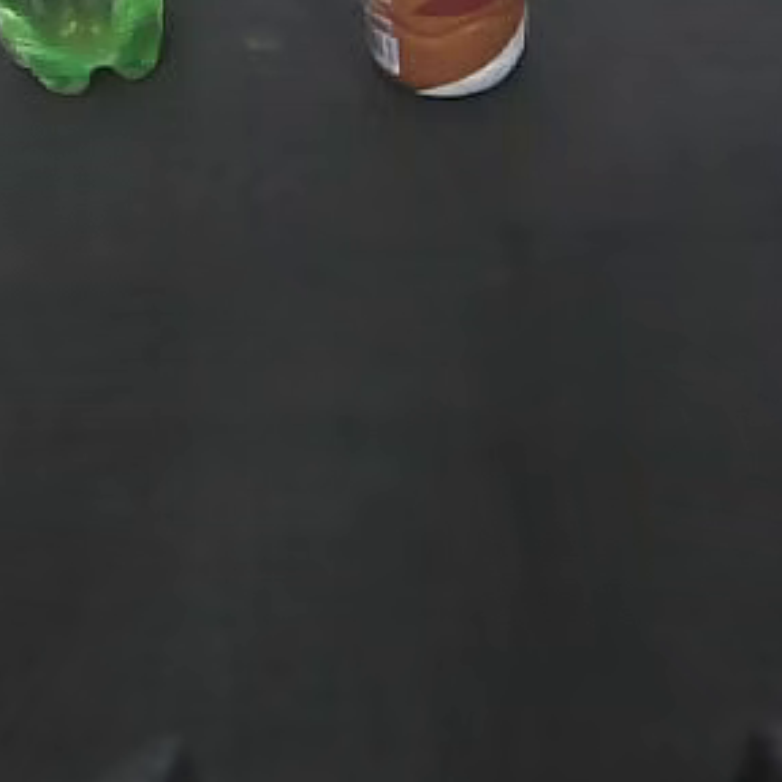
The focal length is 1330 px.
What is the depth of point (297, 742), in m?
0.31
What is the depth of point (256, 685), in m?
0.32
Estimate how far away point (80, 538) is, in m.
0.35
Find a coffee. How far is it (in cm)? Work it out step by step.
Pixel: (446, 14)
Edge pixels: (365, 25), (525, 25)
Span in pixels = 525 − 365 = 160 px
True span ≈ 5.1 cm
Depth = focal length × true span / span in pixels = 1330 × 5.1 / 160 = 42.4 cm
